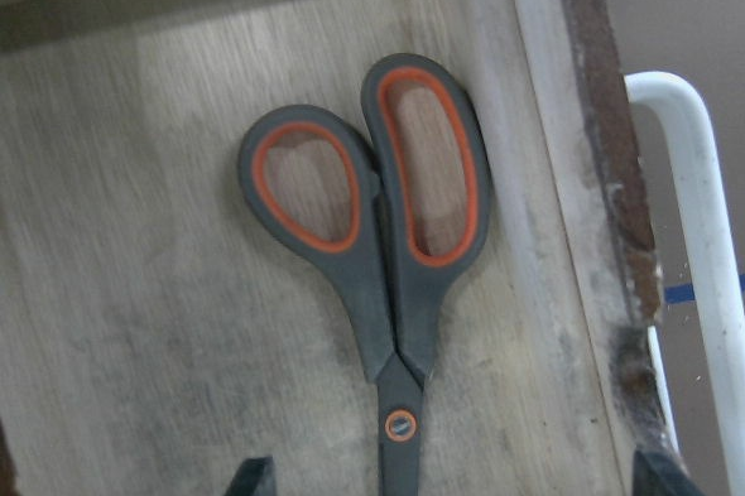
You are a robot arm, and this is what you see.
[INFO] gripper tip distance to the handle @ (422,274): 2.4 inches
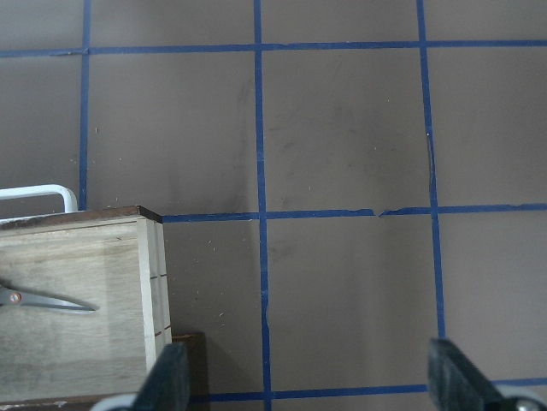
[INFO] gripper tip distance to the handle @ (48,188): 13.1 inches
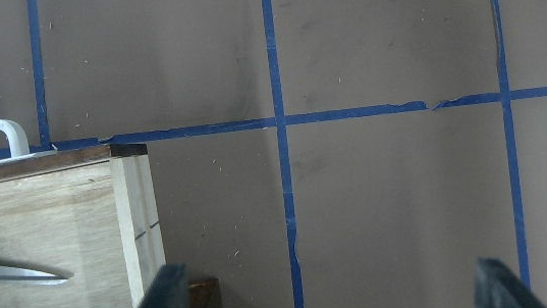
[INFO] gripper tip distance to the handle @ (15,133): 10.8 inches
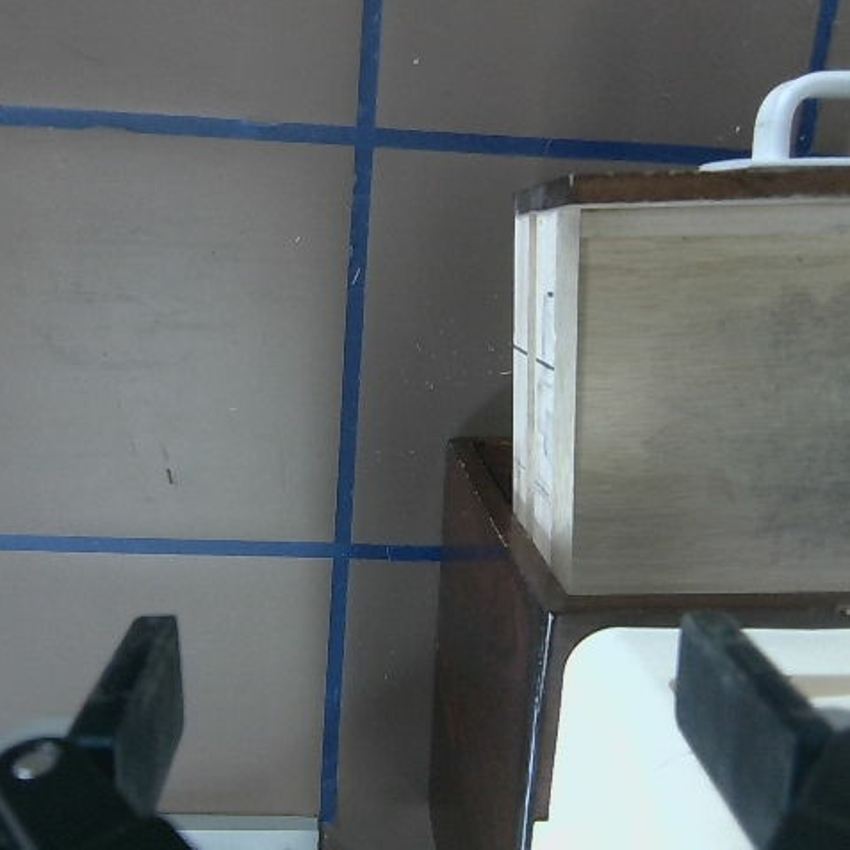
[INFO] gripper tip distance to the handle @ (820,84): 9.9 inches
